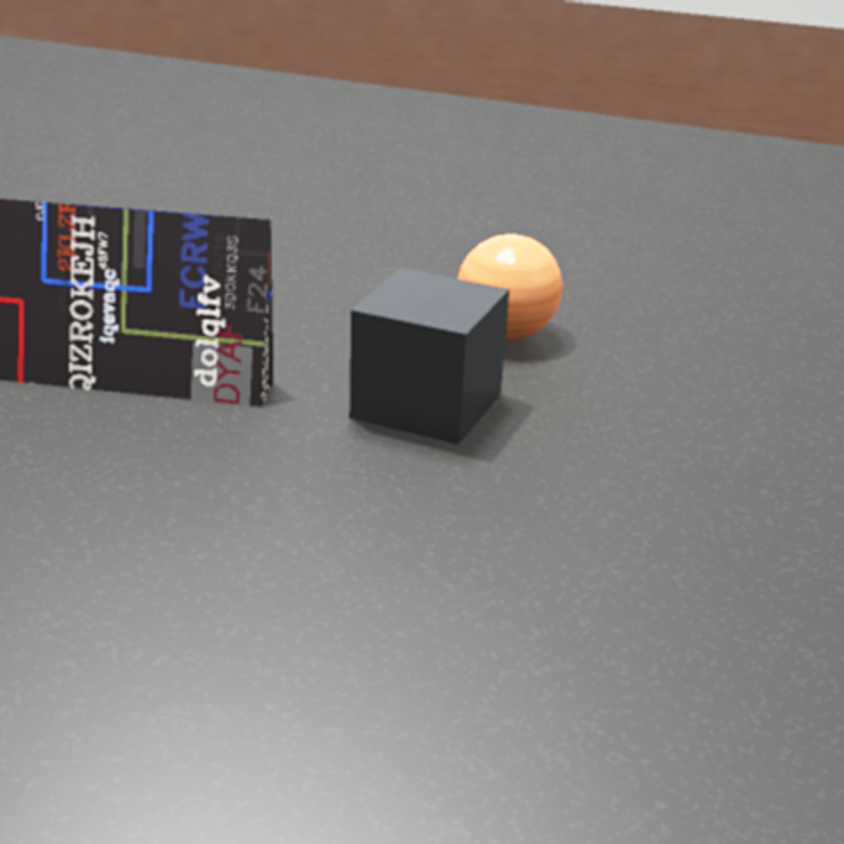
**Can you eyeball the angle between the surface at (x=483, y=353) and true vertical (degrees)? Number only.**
0

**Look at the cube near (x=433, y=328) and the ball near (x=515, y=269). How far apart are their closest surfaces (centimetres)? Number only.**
2.7

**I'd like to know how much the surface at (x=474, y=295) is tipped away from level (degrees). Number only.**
0

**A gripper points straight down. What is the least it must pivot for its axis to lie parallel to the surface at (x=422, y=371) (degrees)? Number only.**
0

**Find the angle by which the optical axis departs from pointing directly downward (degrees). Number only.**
61

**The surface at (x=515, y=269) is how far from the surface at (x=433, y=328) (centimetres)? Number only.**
7.5

